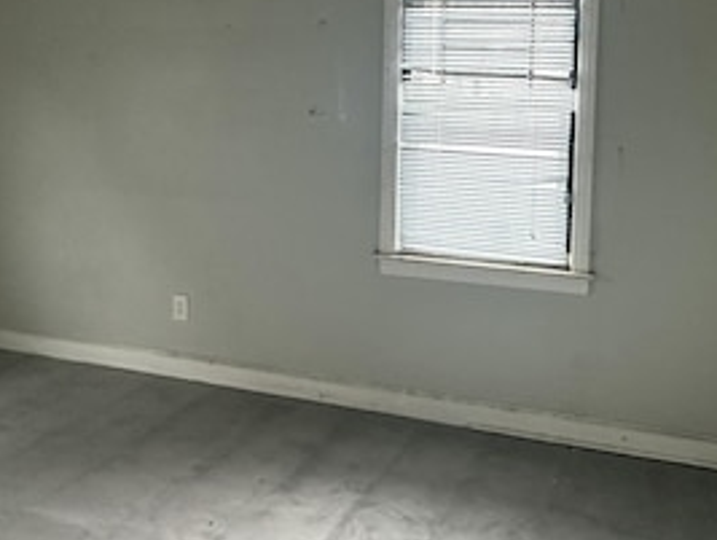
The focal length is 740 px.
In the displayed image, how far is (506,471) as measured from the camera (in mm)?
2860

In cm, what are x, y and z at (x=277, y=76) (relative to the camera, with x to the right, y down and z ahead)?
(-34, -86, 325)

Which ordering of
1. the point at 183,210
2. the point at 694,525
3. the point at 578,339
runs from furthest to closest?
the point at 183,210 → the point at 578,339 → the point at 694,525

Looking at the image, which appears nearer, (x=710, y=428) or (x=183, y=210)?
(x=710, y=428)

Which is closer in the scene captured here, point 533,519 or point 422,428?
point 533,519

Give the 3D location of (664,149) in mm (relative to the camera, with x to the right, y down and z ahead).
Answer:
(1162, -451, 2608)

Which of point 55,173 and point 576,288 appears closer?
point 576,288

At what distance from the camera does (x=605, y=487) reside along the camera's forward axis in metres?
2.71

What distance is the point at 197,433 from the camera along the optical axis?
3.28 metres

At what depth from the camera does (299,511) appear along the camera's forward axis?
2.71m

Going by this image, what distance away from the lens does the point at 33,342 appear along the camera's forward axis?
4.19 m

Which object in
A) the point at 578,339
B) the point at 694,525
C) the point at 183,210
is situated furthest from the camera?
the point at 183,210

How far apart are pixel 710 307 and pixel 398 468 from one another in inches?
51.6

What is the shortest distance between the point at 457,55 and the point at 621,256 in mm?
1033

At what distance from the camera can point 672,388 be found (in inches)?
111

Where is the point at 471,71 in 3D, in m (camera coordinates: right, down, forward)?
(0.46, -0.80, 2.85)

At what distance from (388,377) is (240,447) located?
0.64 meters

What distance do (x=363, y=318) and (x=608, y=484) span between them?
3.94ft

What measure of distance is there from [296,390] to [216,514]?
88 cm

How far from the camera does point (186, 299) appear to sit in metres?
3.73

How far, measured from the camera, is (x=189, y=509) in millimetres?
2769

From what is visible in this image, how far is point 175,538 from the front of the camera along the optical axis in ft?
8.58

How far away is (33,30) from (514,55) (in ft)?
7.96
